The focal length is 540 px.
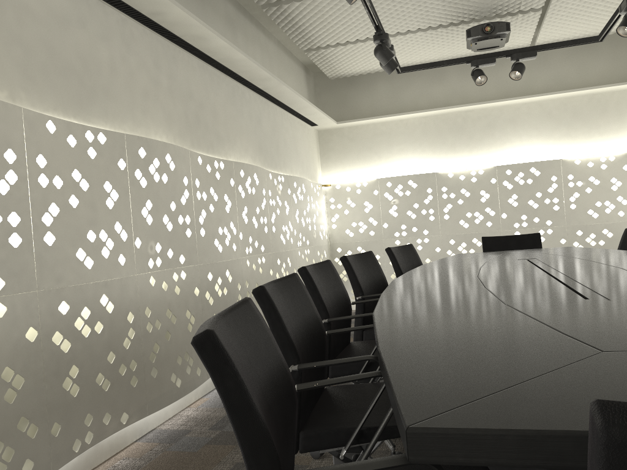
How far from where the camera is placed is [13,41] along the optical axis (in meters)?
1.98

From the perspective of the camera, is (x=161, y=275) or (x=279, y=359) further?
(x=161, y=275)

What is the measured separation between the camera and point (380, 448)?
2179 millimetres

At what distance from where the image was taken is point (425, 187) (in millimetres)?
5618

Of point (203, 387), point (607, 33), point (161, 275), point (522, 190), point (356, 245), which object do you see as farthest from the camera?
point (356, 245)

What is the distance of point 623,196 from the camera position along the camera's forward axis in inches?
202

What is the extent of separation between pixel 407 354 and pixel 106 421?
5.92ft

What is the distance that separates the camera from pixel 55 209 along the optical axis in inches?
83.3

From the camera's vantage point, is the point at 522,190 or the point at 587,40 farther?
the point at 522,190

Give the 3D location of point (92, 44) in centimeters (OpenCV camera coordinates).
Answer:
(-98, -84, 241)

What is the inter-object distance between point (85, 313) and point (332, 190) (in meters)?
3.93

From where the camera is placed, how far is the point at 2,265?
1.80 m

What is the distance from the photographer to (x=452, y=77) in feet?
18.6

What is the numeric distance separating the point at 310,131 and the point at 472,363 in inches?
200

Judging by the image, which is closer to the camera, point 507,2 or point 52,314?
point 52,314

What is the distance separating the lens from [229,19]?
3.91 metres

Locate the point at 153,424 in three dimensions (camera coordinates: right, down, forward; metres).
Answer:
(-0.78, 0.92, 2.63)

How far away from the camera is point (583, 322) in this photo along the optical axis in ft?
3.63

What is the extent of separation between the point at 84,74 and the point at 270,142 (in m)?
2.31

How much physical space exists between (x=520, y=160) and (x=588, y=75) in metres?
1.02

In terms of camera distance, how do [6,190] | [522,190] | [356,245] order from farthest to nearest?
[356,245], [522,190], [6,190]

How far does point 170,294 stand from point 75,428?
858mm

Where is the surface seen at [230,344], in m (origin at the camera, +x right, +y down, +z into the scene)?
(-0.14, 0.18, 0.89)
